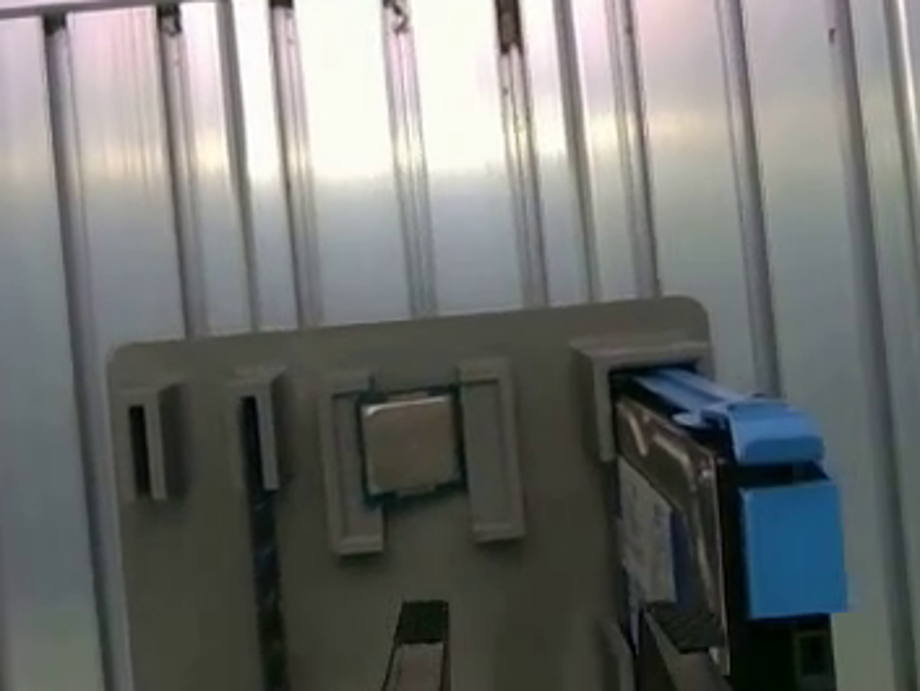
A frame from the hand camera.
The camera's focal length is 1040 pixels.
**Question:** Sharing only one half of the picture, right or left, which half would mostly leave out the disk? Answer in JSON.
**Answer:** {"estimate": "left"}

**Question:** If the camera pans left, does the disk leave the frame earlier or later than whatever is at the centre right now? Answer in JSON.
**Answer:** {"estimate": "earlier"}

